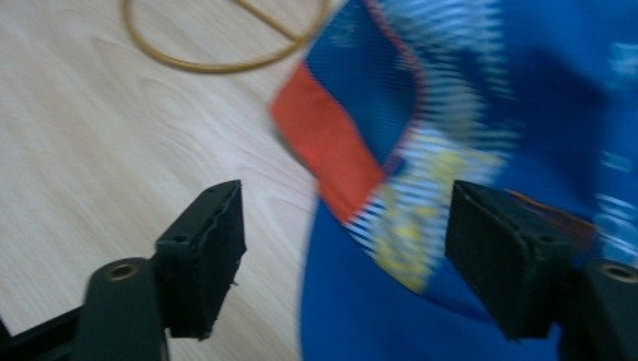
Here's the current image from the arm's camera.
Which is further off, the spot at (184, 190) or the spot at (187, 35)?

Between the spot at (184, 190) and the spot at (187, 35), the greater distance from the camera belongs to the spot at (187, 35).

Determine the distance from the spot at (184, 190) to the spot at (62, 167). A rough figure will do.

In the real scene, the spot at (184, 190) and the spot at (62, 167) are separated by 76 millimeters, point to point.

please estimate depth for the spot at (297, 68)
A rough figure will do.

Looking through the camera, the spot at (297, 68) is about 178 millimeters away.

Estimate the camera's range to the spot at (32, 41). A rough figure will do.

The z-distance from the camera to the spot at (32, 41) is 231 millimeters.

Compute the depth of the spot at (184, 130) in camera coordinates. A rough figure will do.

From the viewpoint of this photo, the spot at (184, 130) is 206 millimeters away.

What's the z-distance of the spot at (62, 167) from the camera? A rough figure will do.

The distance from the camera to the spot at (62, 167) comes out to 193 millimeters.

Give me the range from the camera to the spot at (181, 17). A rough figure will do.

From where the picture was taken, the spot at (181, 17) is about 245 millimeters away.

